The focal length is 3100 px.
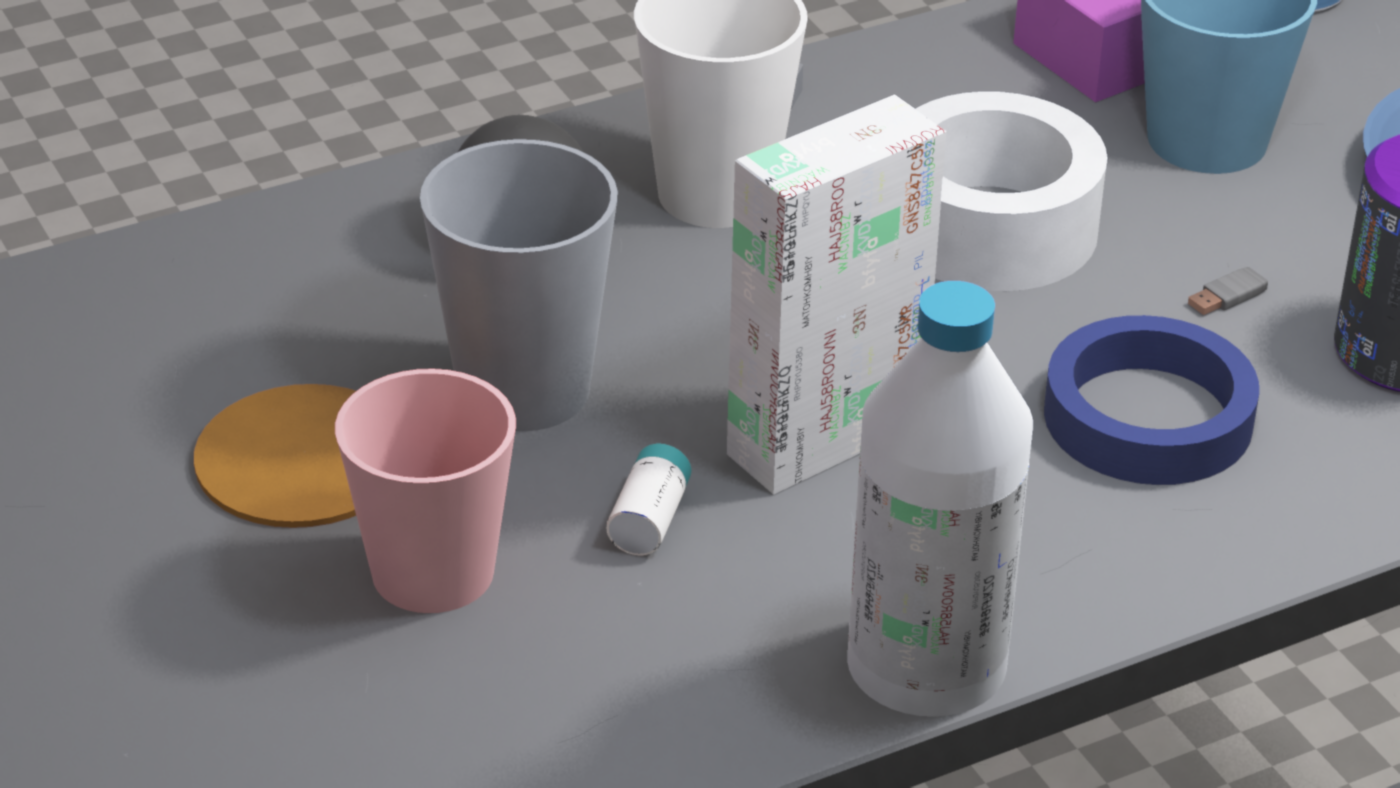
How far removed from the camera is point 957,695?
4.327 ft

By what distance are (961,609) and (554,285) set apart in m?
0.25

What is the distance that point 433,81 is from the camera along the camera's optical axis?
120.16 inches

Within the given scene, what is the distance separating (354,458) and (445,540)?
54 millimetres

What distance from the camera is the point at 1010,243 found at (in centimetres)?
154.6

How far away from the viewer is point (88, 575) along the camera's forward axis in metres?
1.39

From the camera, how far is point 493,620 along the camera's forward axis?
1367 millimetres

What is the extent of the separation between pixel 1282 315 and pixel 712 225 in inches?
11.55

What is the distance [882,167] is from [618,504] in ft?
0.63

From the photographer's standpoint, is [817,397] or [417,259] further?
[417,259]

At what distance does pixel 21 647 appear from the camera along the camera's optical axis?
1.35m

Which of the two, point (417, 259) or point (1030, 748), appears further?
point (1030, 748)

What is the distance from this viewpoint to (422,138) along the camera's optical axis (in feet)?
9.76

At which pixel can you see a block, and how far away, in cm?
(1085, 42), 168.9 cm

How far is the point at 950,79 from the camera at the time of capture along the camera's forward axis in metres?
1.72

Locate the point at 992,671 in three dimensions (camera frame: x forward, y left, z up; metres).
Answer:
(1.323, -0.125, -0.118)

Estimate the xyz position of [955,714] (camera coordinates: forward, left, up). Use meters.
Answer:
(1.326, -0.109, -0.137)

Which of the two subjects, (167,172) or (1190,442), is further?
(167,172)
